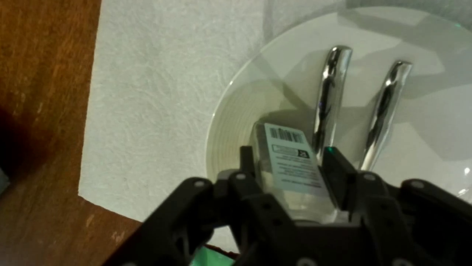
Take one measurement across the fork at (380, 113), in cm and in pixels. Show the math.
Physical size ≈ 1.5 cm
Endpoints: (373, 111), (392, 118)
Size in pixels = √((392 - 373)² + (118 - 111)²) = 20 px
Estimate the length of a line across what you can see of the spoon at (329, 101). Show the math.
Physical size ≈ 1.7 cm
Endpoints: (318, 99), (341, 104)
Size in pixels = √((341 - 318)² + (104 - 99)²) = 24 px
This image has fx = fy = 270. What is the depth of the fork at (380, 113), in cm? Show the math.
Depth = focal length × physical size / size in pixels = 270 × 1.5 / 20 = 20.2 cm
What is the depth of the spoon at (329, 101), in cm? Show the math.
Depth = focal length × physical size / size in pixels = 270 × 1.7 / 24 = 19.1 cm
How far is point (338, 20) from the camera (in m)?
0.171
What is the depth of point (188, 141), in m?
0.233
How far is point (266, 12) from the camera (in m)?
0.190
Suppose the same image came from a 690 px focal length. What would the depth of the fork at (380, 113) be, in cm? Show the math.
Depth = focal length × physical size / size in pixels = 690 × 1.5 / 20 = 51.8 cm
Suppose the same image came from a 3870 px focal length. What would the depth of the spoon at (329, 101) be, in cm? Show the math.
Depth = focal length × physical size / size in pixels = 3870 × 1.7 / 24 = 274.1 cm
